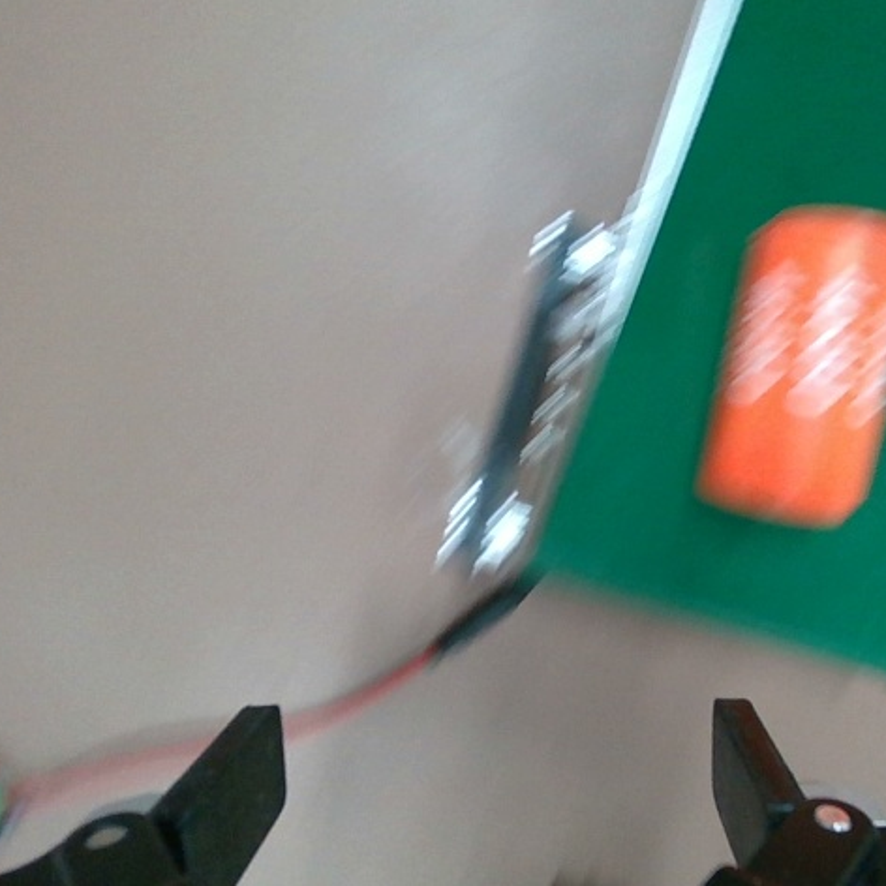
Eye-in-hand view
TCP correction for the orange cylinder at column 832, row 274: right by 9.5cm and up by 10.8cm
remaining gripper advance to the orange cylinder: 6.1cm
